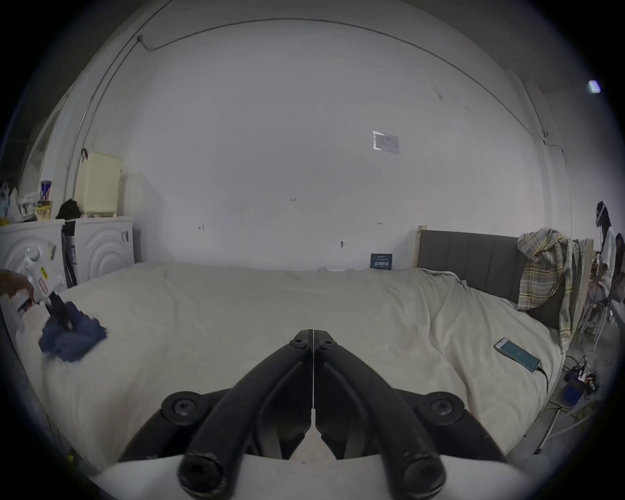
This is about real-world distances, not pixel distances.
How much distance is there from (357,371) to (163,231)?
5.111 feet

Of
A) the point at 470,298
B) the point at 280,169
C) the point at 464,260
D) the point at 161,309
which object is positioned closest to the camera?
the point at 161,309

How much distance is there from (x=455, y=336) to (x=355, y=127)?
1.380m

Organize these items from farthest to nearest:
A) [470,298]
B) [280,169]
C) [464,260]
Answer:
[280,169] > [464,260] > [470,298]

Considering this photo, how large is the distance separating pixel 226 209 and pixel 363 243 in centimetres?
97.0

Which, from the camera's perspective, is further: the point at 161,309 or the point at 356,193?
the point at 356,193

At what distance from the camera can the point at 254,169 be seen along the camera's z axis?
1.125 metres

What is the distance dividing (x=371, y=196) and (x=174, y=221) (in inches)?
56.76

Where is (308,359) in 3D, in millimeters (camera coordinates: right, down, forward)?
(-2, 51, 77)

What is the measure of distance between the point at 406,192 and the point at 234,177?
1.246 meters

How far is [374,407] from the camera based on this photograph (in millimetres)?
42

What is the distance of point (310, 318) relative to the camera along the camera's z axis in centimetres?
53.3

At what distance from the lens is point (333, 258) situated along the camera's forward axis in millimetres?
1249

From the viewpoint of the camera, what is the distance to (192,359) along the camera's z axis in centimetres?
29.1

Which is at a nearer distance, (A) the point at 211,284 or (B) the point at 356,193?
(A) the point at 211,284

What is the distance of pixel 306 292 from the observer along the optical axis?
73.6cm

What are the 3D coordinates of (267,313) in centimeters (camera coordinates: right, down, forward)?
(-14.1, 19.9, 54.4)

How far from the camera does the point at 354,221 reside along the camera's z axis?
123.6 centimetres

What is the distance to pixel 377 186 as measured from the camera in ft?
4.001

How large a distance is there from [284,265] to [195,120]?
1.347 meters

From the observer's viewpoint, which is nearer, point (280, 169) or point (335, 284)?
point (335, 284)

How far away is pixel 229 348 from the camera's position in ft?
1.171

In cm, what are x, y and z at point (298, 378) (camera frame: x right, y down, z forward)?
(-0.6, 5.4, 6.6)
